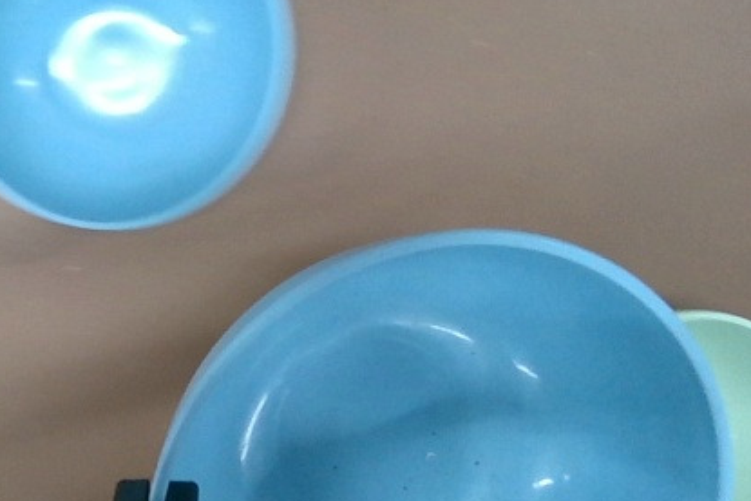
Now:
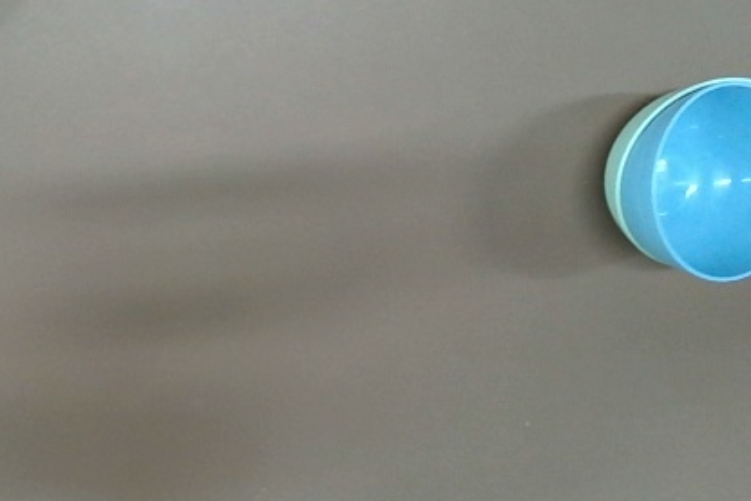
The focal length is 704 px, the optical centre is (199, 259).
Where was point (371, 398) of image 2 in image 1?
out of view
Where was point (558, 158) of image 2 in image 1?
hidden
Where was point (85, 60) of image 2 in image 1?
out of view
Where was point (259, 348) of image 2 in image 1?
out of view
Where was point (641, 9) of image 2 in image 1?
[507, 220]
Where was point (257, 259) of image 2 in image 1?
out of view
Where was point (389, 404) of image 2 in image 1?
out of view
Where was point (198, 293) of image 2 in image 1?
out of view
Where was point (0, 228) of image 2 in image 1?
out of view
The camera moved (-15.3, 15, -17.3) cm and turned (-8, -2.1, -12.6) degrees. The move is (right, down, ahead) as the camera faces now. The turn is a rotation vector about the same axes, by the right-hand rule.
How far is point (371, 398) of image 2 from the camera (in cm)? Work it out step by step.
In image 1: out of view, so can't triangulate
Depth by eye ≈ 59.5 cm
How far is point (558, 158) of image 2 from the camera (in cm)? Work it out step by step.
In image 1: hidden, so can't triangulate
Depth by eye ≈ 53.4 cm
